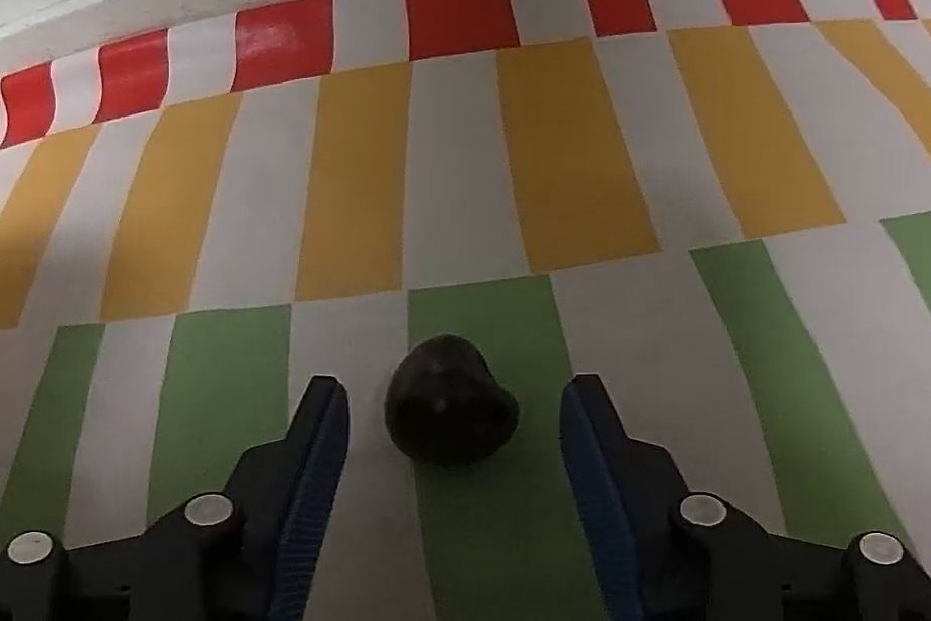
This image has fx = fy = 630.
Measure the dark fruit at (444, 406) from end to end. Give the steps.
Actual size ≈ 2.8 cm
Endpoints: (406, 355), (483, 460)
Apparent size = √((483 - 406)² + (460 - 355)²) = 130 px
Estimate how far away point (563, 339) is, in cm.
15.0
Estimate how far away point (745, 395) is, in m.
0.13
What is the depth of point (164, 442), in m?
0.14
